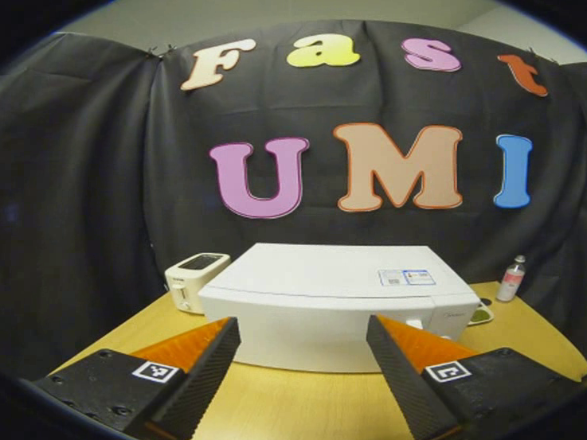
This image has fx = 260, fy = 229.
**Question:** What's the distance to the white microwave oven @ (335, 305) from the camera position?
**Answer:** 30.9cm

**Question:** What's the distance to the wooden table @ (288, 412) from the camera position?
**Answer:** 30.5cm

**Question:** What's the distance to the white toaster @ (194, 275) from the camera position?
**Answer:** 59.2cm

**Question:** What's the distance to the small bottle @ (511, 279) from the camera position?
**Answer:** 51.4cm

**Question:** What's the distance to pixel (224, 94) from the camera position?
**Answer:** 70.9cm

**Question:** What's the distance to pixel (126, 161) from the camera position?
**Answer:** 69.2cm

